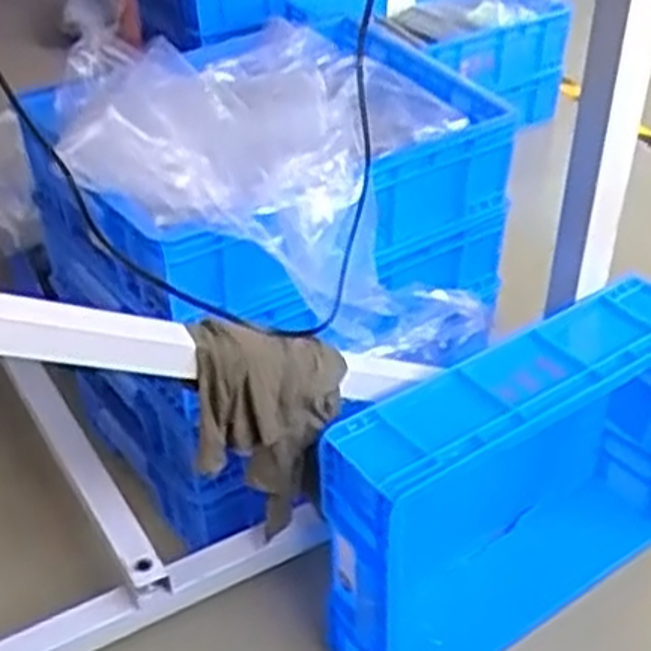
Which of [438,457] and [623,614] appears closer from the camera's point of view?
[438,457]

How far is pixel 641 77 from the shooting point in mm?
862

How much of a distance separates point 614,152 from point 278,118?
1.048 feet

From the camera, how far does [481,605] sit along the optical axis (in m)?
1.05

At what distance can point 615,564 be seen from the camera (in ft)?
3.58

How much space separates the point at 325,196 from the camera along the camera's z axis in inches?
33.74

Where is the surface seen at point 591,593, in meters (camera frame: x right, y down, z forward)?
(0.279, 0.281, 1.074)

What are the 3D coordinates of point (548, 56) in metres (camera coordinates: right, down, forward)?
(0.358, -0.432, 1.683)

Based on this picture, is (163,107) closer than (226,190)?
No

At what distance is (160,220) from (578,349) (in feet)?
1.34

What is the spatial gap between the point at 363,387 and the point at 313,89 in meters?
0.31

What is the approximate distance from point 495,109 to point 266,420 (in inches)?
16.37

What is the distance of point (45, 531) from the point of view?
1129 millimetres

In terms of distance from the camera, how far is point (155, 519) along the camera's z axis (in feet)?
3.91

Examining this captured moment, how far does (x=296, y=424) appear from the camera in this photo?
0.85 m

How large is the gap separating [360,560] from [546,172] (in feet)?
2.62

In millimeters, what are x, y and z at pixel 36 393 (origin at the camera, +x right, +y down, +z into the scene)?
(-264, 63, 985)

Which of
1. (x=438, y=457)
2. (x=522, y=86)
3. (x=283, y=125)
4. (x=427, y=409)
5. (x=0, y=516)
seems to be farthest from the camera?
(x=522, y=86)

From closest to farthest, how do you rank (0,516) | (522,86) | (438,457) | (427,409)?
(438,457)
(427,409)
(0,516)
(522,86)

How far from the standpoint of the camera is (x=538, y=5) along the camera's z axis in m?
1.71

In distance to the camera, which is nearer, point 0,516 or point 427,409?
point 427,409

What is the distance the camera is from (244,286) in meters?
0.95

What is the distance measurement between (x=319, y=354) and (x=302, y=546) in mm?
243
